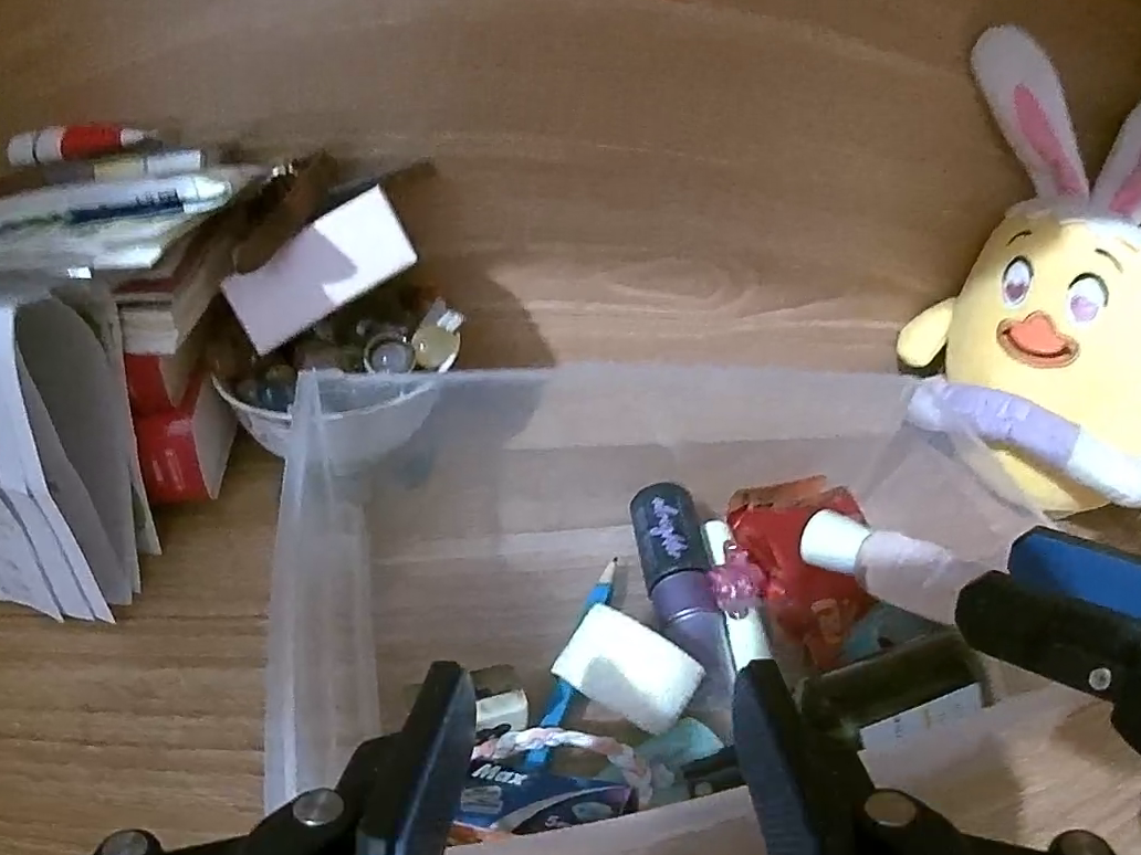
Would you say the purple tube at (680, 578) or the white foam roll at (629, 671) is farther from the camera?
purple tube
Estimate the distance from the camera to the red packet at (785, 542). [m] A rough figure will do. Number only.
0.26
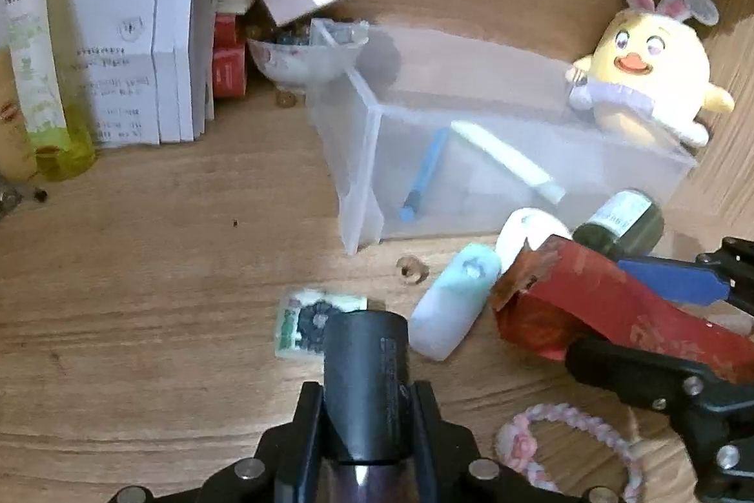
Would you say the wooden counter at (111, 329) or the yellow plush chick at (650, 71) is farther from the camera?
yellow plush chick
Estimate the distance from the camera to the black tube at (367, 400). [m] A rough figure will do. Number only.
0.10
